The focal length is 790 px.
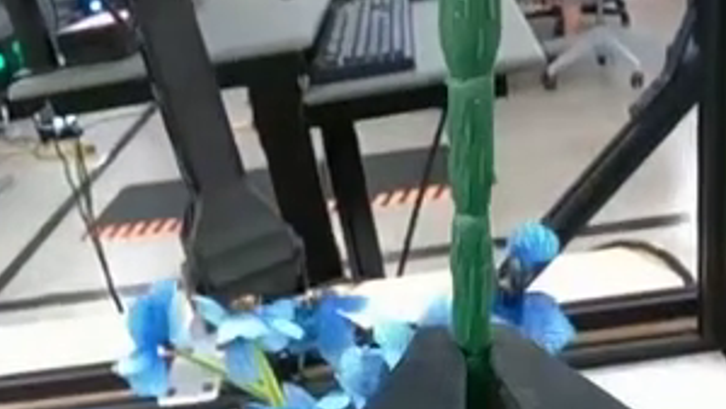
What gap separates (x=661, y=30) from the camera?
160.55 inches

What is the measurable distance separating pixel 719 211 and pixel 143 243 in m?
2.737

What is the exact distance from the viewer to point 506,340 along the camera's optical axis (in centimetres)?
9.7

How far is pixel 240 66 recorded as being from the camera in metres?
1.161

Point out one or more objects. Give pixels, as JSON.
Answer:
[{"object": "green stem", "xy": [468, 85]}]

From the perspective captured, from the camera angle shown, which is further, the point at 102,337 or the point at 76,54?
the point at 76,54

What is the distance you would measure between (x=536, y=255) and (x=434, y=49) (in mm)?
1075

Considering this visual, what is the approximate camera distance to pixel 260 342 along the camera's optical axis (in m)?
0.244

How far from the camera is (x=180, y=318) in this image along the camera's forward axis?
0.251 metres

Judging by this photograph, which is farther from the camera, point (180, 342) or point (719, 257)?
point (719, 257)

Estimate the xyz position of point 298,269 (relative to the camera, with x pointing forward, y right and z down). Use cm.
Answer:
(58.7, -4.7, 4.9)

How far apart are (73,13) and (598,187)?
96.3 cm

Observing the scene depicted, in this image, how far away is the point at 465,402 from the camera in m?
0.082

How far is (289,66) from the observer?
116.7cm

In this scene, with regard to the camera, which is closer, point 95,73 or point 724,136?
point 724,136

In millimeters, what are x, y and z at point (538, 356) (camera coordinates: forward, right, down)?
(91, 21, 18)

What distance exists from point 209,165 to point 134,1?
0.117 meters

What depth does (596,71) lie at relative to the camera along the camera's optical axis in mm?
3882
